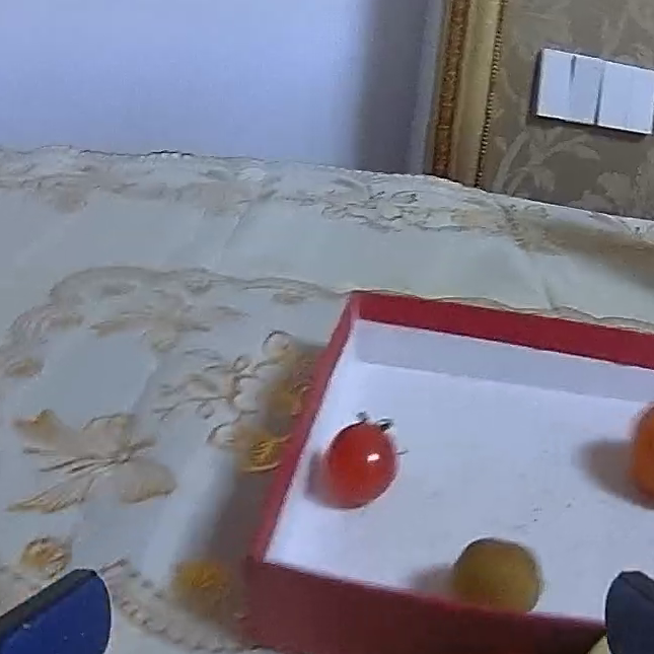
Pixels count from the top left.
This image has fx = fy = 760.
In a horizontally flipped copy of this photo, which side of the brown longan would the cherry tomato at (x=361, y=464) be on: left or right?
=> right
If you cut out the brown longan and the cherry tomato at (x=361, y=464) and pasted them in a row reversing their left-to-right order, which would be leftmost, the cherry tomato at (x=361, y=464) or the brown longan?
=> the brown longan
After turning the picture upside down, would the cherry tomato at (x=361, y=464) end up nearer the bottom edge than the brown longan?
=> yes
